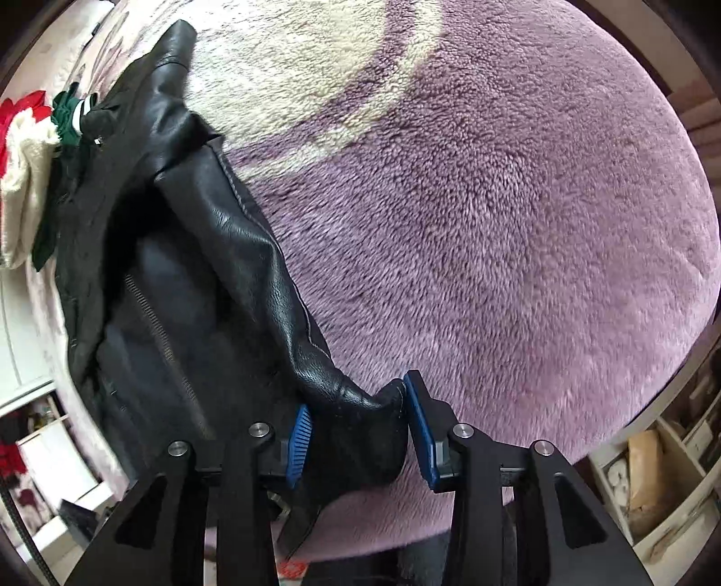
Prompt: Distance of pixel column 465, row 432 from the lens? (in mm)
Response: 73

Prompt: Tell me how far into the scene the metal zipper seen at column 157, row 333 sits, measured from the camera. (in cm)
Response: 14.7

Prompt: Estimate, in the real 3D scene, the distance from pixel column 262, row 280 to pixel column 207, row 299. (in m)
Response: 0.057

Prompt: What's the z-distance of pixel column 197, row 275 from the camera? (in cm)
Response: 14.6

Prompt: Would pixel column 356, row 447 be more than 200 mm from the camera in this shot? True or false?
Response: False

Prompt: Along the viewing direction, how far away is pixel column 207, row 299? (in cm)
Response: 14.5

